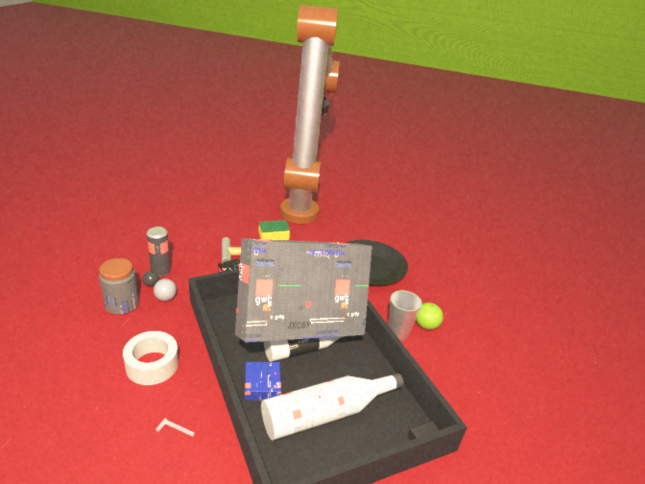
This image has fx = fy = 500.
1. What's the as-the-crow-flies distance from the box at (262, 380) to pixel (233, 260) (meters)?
0.433
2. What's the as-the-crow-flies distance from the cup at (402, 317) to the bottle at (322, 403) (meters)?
0.317
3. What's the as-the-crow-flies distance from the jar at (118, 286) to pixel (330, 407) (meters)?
0.574
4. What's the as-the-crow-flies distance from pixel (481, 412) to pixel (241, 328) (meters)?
0.544
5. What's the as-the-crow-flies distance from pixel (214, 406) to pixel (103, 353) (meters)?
0.297
